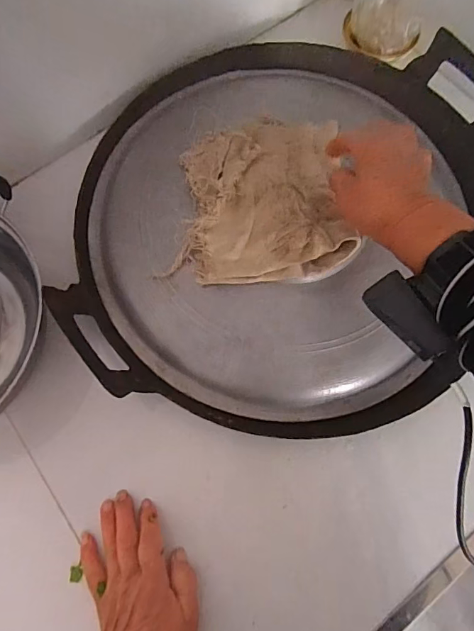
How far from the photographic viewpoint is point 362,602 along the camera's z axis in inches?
15.18

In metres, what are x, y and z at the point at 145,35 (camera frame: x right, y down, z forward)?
(-0.107, -0.327, 0.488)

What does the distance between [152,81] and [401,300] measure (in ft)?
1.375

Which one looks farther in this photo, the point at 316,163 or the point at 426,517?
the point at 316,163

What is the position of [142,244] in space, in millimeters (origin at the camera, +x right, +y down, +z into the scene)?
(-102, -76, 449)

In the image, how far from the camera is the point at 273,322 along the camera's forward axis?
0.421 m

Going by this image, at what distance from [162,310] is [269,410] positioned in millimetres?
150

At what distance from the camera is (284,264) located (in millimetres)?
420

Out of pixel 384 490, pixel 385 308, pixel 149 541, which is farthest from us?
pixel 384 490

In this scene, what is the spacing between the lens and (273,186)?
0.438 m

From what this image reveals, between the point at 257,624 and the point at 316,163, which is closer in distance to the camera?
the point at 257,624

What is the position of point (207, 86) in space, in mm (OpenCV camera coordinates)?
(-37, -286, 524)

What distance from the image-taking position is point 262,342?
421 millimetres

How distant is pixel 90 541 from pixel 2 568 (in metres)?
0.090

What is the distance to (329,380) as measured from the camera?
0.423 meters

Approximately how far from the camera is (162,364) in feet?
1.410

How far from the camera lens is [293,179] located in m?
0.449

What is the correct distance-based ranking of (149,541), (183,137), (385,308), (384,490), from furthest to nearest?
(183,137) > (384,490) > (149,541) > (385,308)

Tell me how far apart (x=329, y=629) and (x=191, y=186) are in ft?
1.470

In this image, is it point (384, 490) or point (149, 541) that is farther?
point (384, 490)

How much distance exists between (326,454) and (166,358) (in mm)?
193

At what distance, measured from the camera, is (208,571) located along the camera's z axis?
41.8 centimetres

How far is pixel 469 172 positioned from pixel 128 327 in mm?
450
